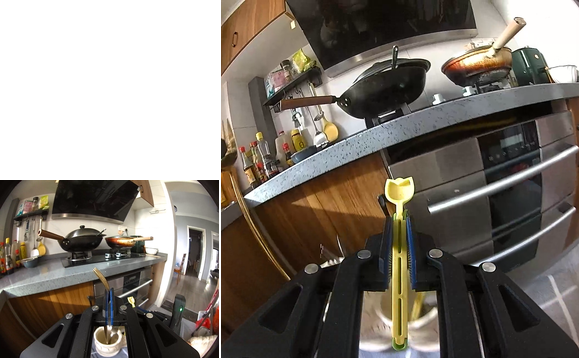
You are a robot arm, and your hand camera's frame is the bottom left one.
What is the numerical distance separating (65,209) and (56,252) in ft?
1.42

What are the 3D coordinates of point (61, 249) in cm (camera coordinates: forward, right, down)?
(72.8, -48.8, -21.1)

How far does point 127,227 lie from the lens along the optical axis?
1.15m

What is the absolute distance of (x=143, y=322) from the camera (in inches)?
2.49

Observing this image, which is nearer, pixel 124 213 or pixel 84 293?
pixel 84 293

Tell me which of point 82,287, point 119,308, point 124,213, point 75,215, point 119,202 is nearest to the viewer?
point 119,308

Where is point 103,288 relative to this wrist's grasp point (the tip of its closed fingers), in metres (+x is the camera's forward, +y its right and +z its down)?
(0.310, -0.034, 0.062)

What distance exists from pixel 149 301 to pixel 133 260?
71.3cm

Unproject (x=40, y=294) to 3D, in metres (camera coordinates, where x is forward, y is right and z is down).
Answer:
(0.250, -0.287, 0.100)

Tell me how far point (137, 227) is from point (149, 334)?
1466 mm

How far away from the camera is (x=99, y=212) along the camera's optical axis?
754 mm

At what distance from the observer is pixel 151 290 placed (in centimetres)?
86.9

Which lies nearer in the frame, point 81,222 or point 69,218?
point 69,218

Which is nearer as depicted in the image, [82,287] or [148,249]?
[82,287]

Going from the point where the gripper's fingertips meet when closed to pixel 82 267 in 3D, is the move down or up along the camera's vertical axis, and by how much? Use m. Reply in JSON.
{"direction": "up", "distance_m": 0.051}

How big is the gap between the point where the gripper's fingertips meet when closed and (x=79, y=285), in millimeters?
263

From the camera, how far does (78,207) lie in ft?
1.96

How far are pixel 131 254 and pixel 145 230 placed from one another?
0.64 m

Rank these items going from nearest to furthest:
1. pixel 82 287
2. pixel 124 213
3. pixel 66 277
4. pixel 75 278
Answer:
pixel 66 277
pixel 75 278
pixel 82 287
pixel 124 213

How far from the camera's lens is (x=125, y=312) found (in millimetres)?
71

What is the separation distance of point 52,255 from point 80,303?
1.981 feet

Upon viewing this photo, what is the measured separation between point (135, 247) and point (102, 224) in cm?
55.2

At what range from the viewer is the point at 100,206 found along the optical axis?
68.7cm

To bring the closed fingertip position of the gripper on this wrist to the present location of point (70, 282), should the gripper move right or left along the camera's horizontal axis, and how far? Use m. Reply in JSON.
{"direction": "left", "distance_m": 0.151}

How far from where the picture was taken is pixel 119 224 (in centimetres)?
106.0

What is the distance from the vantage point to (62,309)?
0.33m

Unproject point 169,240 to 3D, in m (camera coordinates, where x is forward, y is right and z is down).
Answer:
(0.842, 0.787, -0.391)
